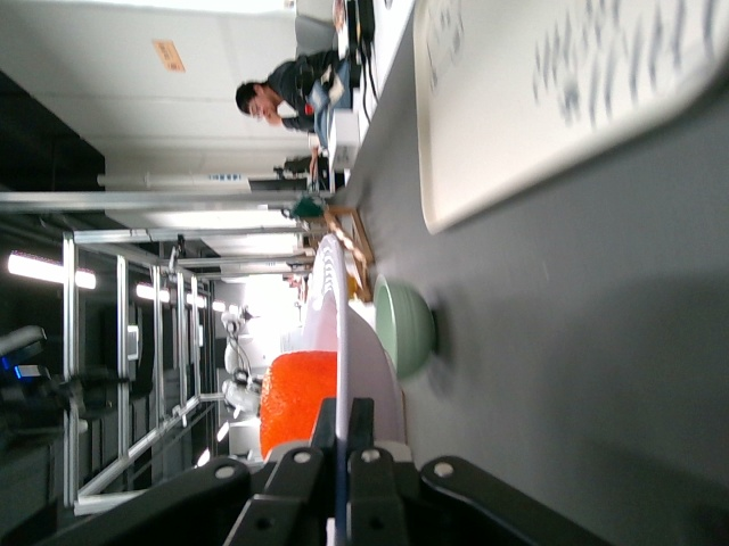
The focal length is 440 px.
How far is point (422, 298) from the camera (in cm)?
52.7
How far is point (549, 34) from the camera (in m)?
0.266
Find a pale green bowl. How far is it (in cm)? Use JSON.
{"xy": [403, 317], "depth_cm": 49.3}
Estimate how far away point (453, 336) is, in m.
0.463
